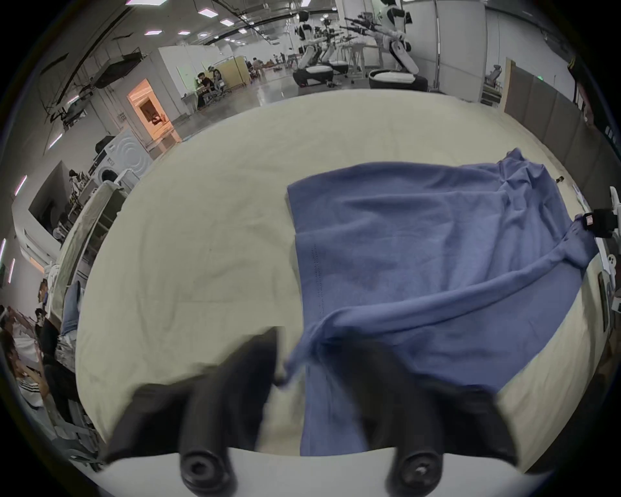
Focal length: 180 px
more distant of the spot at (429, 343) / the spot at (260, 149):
the spot at (260, 149)
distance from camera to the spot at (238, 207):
26.6 cm
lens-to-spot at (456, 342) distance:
10.3 cm
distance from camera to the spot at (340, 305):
14.5 cm
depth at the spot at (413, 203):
19.2 cm
